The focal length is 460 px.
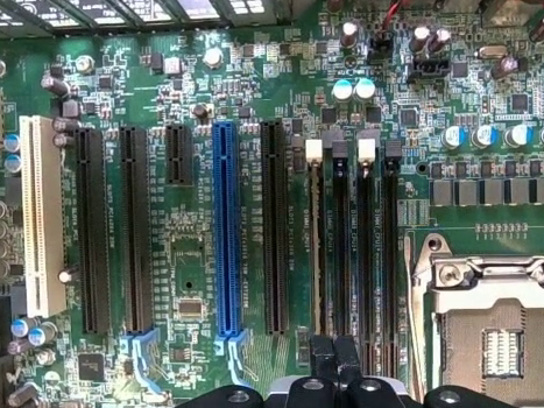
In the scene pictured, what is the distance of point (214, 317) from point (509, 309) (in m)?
0.126

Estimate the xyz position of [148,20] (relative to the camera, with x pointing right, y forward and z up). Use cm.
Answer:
(-5.2, 19.9, 7.8)

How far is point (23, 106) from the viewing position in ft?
0.699

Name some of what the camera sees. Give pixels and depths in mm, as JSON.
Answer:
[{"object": "CPU socket", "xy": [502, 343], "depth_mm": 186}]

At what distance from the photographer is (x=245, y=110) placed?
0.201 m

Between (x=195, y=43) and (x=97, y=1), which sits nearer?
(x=97, y=1)

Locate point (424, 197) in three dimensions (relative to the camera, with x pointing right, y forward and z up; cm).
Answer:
(6.5, 19.2, 0.3)

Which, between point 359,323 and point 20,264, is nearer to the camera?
point 359,323

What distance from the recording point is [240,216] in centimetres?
20.1

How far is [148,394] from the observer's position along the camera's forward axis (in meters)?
0.207

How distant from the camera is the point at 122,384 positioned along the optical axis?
0.209m

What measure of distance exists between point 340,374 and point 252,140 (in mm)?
111

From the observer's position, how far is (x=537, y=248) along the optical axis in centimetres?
18.5

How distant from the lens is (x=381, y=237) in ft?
0.629

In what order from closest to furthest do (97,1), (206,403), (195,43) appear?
1. (206,403)
2. (97,1)
3. (195,43)

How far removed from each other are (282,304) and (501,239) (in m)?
0.096

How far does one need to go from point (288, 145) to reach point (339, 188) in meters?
0.029

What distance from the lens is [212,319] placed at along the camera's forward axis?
0.669 ft
